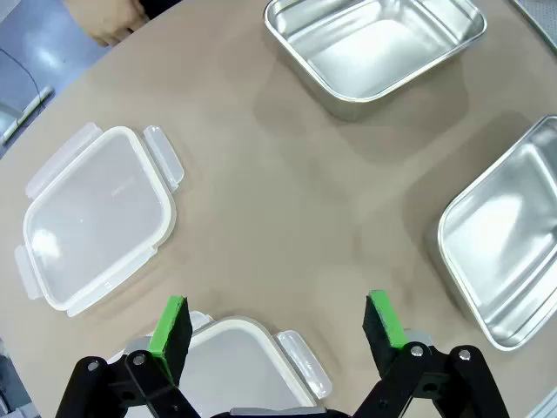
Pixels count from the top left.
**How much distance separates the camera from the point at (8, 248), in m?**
0.288

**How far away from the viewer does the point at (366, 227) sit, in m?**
0.249

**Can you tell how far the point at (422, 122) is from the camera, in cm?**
25.4

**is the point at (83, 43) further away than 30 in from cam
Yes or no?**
yes

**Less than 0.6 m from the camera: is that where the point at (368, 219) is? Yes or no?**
yes

